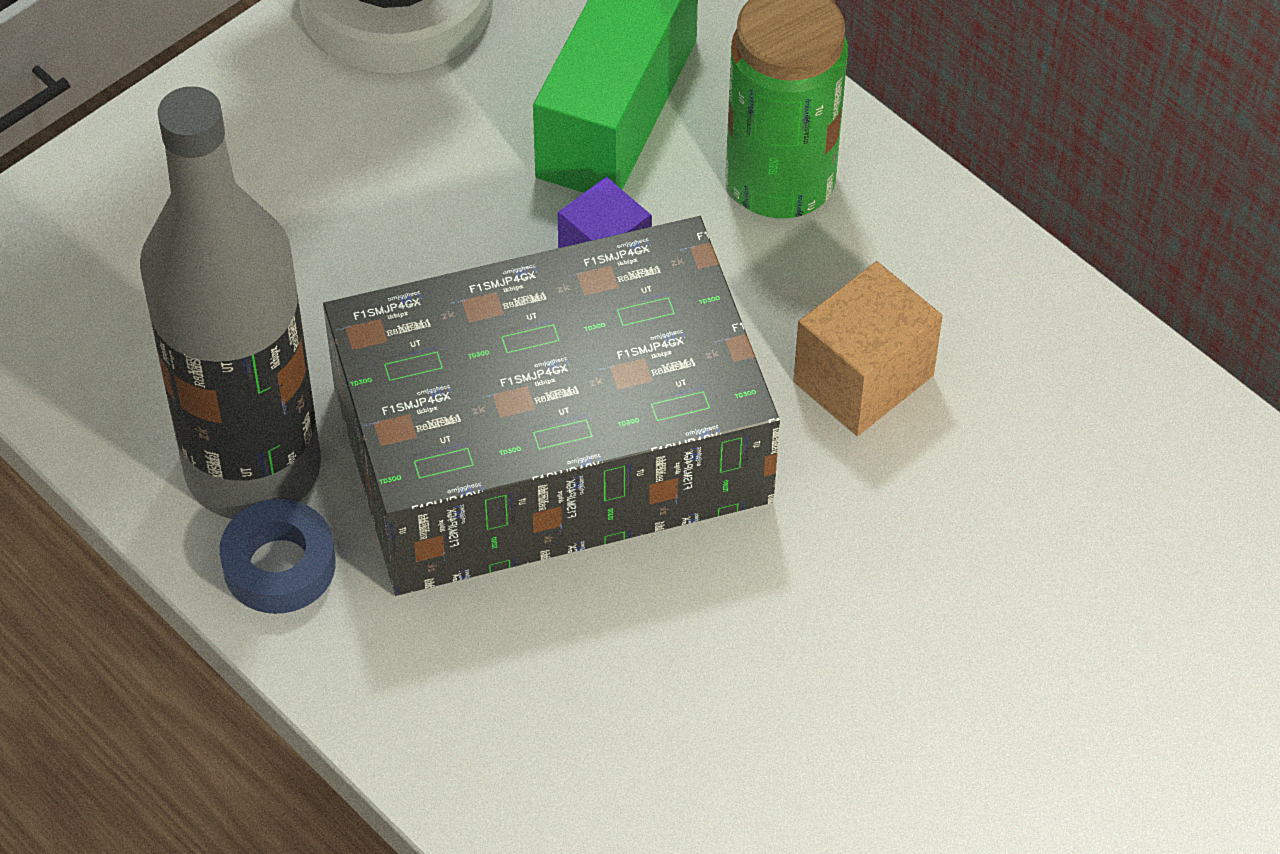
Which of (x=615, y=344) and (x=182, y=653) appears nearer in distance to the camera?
(x=615, y=344)

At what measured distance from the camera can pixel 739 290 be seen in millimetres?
1774

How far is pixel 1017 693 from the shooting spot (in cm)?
162.7

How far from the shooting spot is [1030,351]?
5.746 ft

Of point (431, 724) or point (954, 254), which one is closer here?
point (431, 724)

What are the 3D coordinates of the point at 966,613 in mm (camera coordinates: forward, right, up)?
(1654, 175, -100)

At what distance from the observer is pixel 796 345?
5.605 ft

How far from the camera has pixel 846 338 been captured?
1.68 meters

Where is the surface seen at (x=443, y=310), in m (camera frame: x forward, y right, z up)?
(1.663, -0.106, 0.063)

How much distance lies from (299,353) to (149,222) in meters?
0.24

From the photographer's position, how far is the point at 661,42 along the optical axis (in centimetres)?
179.4

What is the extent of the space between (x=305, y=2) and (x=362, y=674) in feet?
1.47

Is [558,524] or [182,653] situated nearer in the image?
[558,524]

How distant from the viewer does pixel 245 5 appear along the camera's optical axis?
9.917 ft

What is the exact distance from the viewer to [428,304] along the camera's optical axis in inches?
65.58

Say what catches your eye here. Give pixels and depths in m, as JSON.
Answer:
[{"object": "box", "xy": [551, 404], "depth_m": 1.629}]

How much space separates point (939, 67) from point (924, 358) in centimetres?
74.4

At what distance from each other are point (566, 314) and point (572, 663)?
18.8 centimetres
